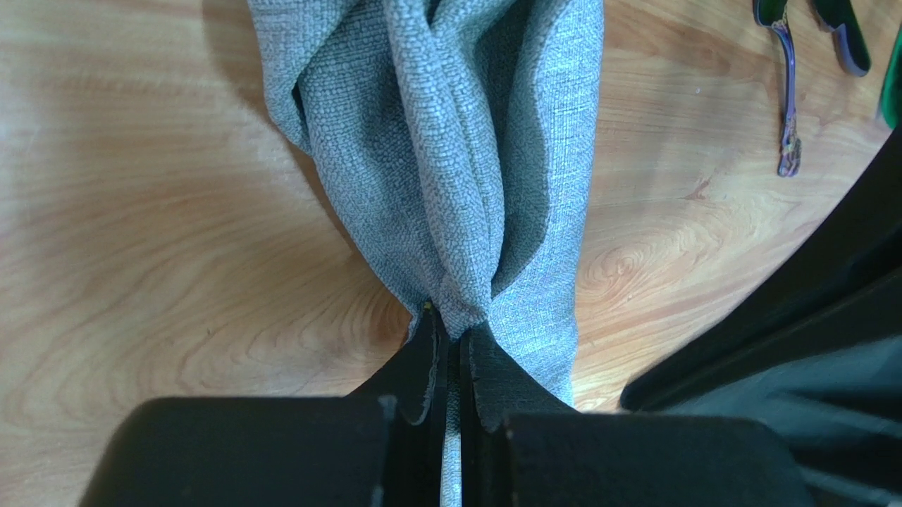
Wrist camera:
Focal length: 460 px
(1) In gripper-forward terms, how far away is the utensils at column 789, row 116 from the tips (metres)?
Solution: 0.158
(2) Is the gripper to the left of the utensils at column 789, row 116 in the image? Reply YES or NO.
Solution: YES
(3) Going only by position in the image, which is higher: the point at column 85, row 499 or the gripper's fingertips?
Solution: the gripper's fingertips
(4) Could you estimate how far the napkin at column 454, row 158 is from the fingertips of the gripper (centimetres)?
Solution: 6.3
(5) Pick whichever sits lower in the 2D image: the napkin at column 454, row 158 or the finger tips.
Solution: the finger tips
